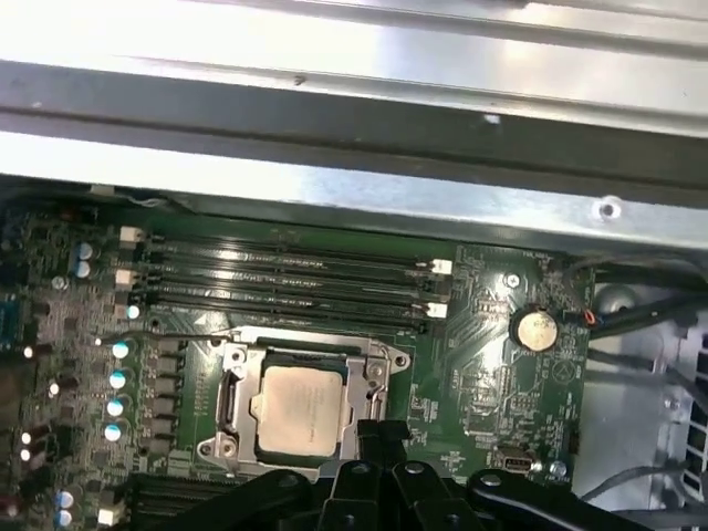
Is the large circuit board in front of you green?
Yes, the large circuit board is green.
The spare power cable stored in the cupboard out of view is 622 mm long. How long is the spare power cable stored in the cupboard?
The spare power cable is 622 mm long.
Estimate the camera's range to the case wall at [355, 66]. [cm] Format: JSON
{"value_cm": 23.3}
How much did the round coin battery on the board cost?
I can't tell what the coin battery cost from this photo.
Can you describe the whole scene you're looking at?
I'm looking down at a green computer motherboard inside a metal case, with a processor held in a metal socket frame and long memory slots beside it. A round coin battery and some dark cables are towards the right, and silvery metal rails run across the top. My black gripper reaches in from the bottom edge.
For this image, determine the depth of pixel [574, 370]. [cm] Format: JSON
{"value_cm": 22.8}
